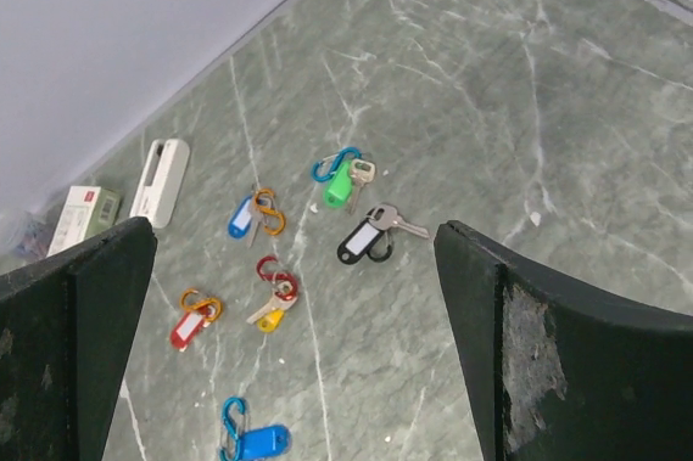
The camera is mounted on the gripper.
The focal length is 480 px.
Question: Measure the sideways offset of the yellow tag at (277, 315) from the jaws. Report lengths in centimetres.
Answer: 2.9 centimetres to the left

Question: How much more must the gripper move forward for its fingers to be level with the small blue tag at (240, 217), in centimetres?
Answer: Approx. 19.5 centimetres

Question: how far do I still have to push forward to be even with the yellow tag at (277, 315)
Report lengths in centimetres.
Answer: Approx. 9.3 centimetres

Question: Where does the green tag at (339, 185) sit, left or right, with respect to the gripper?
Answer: Right

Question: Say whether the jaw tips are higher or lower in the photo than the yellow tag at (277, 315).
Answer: Higher

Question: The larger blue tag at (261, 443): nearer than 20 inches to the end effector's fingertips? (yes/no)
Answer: Yes

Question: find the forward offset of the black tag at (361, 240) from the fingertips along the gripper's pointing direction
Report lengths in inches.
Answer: Approx. 5.4 inches

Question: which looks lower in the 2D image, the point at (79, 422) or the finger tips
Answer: The point at (79, 422)

